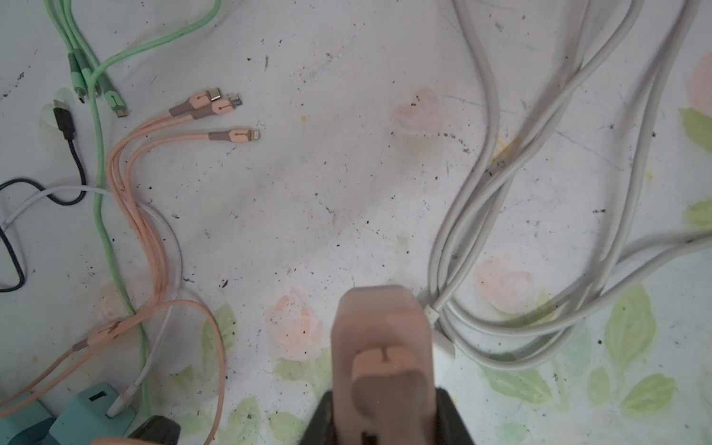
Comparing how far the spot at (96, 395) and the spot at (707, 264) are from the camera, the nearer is the spot at (707, 264).
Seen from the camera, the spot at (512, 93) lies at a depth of 21.6 cm.
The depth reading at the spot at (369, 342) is 7.8 cm.
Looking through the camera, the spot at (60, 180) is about 29.1 cm away.
